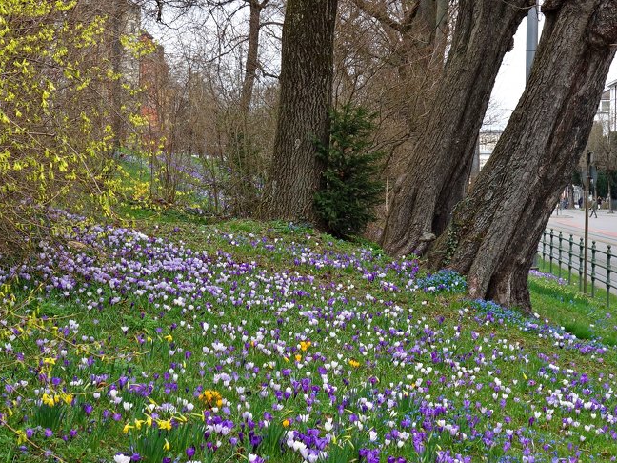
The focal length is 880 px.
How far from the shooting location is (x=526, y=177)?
1127 centimetres

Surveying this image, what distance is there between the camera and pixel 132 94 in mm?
10198

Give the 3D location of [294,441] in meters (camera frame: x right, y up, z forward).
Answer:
(-0.07, -1.10, 4.59)

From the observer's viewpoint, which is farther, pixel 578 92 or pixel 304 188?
pixel 304 188

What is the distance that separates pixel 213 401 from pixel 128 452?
2.71 ft

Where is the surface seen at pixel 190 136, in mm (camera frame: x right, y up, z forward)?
(-2466, 1987, 18865)

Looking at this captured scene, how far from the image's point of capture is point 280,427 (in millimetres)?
4734

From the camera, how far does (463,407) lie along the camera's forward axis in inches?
240

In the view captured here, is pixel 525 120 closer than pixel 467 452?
No

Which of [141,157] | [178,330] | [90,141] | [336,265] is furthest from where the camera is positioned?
[141,157]

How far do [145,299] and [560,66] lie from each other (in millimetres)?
6317

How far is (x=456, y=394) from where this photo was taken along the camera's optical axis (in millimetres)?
6446

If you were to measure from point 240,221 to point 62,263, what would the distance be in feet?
19.7

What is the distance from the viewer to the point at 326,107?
46.6 ft

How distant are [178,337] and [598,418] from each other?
10.7 ft

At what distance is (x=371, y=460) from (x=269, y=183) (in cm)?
1015

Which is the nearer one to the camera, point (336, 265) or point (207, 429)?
point (207, 429)

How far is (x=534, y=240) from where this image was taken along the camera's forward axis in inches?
455

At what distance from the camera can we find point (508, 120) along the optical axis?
1190 cm

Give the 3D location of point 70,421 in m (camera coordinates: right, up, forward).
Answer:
(-1.21, -0.97, 4.54)

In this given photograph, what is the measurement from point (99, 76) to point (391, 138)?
14.0 meters

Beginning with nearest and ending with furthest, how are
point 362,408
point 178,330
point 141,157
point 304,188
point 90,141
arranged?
point 362,408 < point 178,330 < point 90,141 < point 304,188 < point 141,157

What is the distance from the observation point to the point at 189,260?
378 inches
